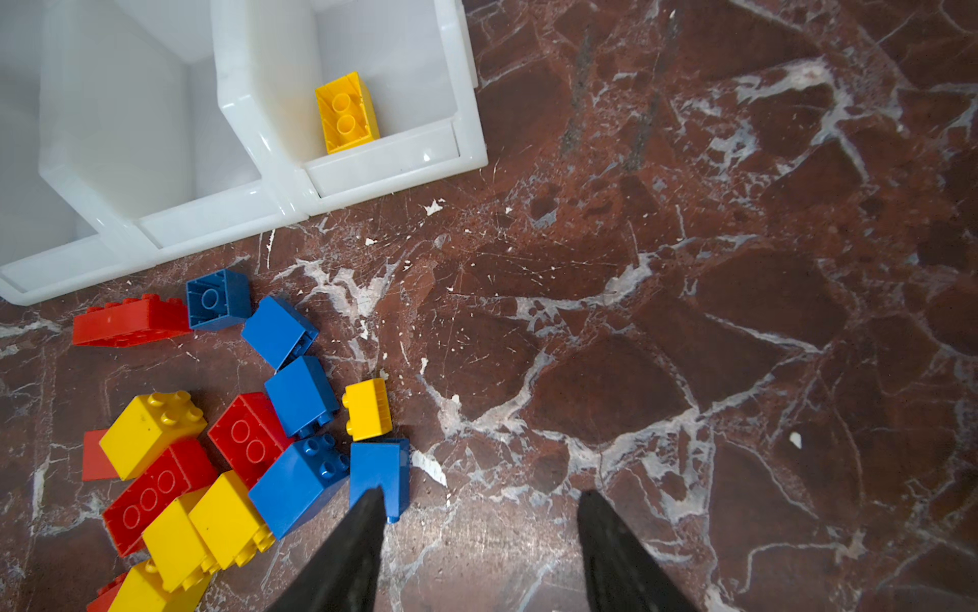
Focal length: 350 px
> Picture a shutter sliding up over the image from the bottom. Which gets covered first: the long red lego seen at x=137, y=322 or the blue brick seen at x=378, y=460?
the blue brick
> Counting the yellow brick seen at x=158, y=419 and the blue brick seen at x=378, y=460, how many lie further right in the image than the blue brick seen at x=378, y=460: one or none?
none
> If the image were mistakenly rotated 180 degrees, which side of centre would the long red lego seen at x=137, y=322 land on, right or left?
right
> Packing a shelf left to right in the order shown in the photo, does the long red lego seen at x=137, y=322 go in before or after the blue brick seen at x=378, y=460?
before
> A horizontal line sweeps down the photo from the top edge. Which of the long red lego seen at x=137, y=322 or the blue brick seen at x=378, y=460 does it touch first?
the long red lego
